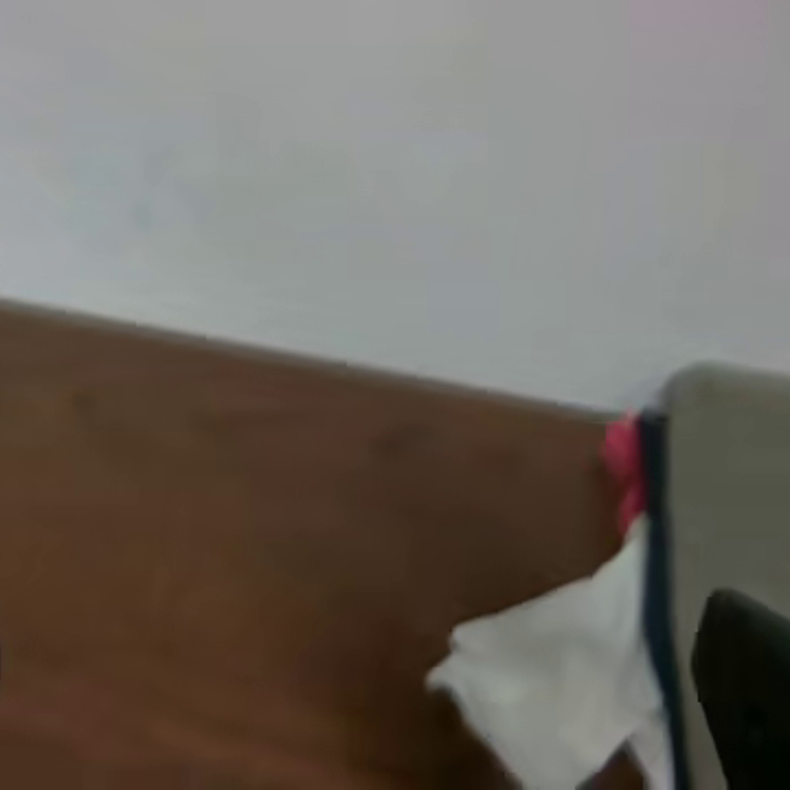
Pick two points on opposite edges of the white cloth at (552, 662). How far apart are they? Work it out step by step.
Real span ≈ 13.1 cm
Endpoints: (428, 675), (646, 653)
Span in the image = sqrt((646 - 428)^2 + (675 - 653)^2) = 219 px
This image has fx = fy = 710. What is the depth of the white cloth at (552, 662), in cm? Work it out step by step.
Depth = focal length * real span / span in the image = 710 * 13.1 / 219 = 42.5 cm
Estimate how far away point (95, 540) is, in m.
0.464
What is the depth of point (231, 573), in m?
0.456
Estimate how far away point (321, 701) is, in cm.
40.0
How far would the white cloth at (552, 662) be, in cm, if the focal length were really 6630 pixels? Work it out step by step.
Depth = focal length * real span / span in the image = 6630 * 13.1 / 219 = 396.6 cm
